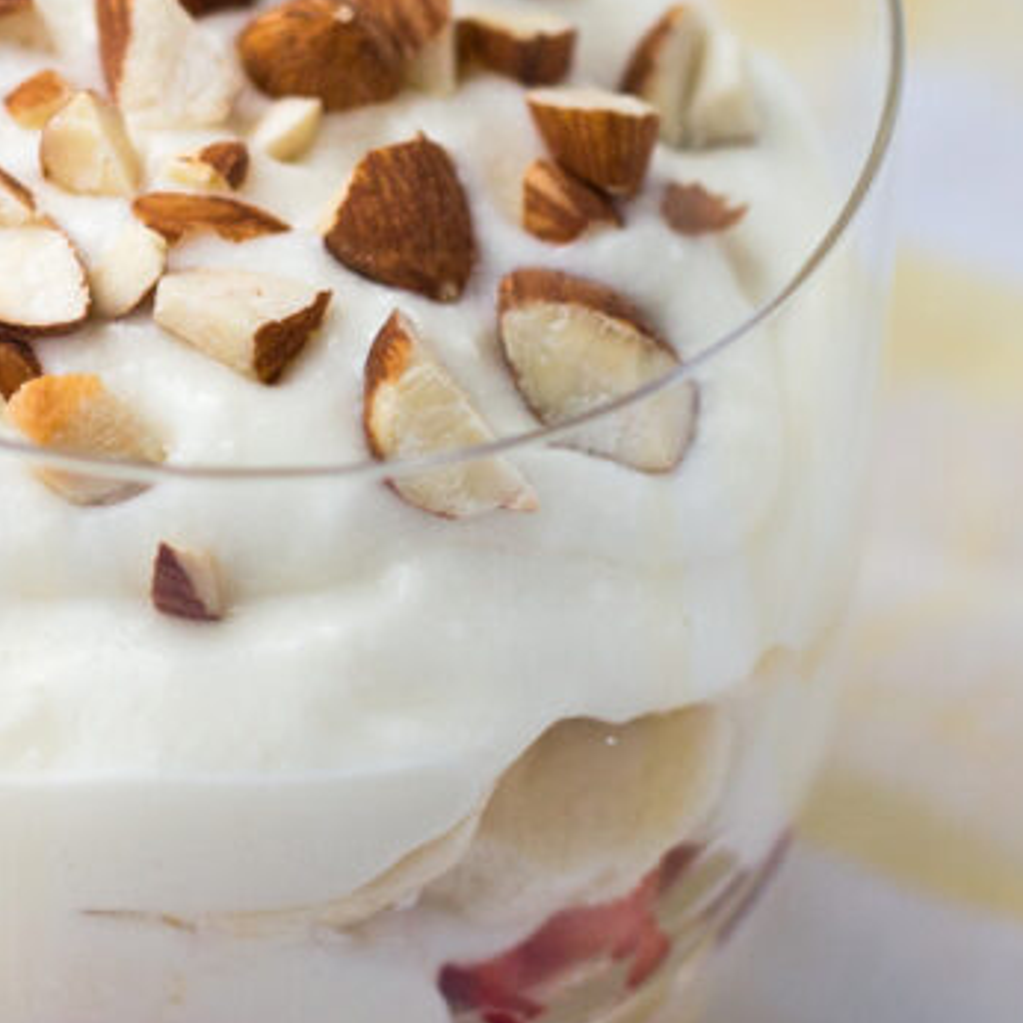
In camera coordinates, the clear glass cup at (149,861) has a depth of 10.8 in.
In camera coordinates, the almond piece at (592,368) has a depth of 11.2 in.
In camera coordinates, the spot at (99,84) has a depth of 12.0 in.
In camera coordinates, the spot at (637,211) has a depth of 11.8 in.
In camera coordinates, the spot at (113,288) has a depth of 11.3 in.
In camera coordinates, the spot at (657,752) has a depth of 11.2 in.
